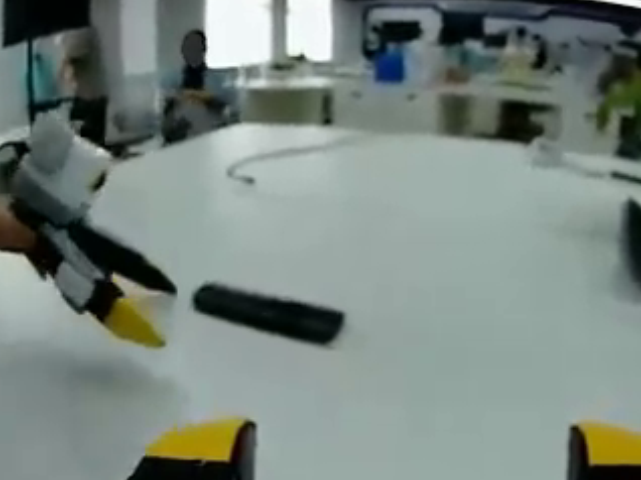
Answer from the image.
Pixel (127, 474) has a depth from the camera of twenty-three centimetres.
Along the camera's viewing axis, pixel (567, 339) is thirty-one centimetres out.
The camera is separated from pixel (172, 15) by three hundred forty-nine centimetres.
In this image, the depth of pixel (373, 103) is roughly two hundred sixty-nine centimetres.
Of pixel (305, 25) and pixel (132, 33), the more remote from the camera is pixel (305, 25).
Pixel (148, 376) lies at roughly thirty-two centimetres from the camera.
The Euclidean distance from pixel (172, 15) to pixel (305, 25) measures two hundred twelve centimetres.
